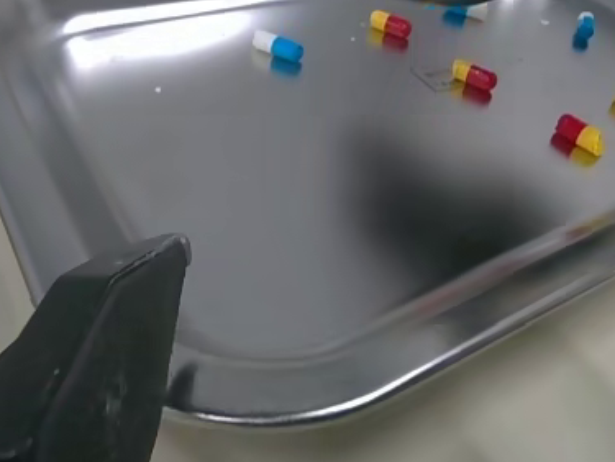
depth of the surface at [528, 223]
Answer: 17.4 centimeters
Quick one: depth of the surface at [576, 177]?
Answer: 19.3 centimeters
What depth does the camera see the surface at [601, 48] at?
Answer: 26.3 centimeters
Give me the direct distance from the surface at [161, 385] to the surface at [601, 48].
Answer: 24.7 centimeters
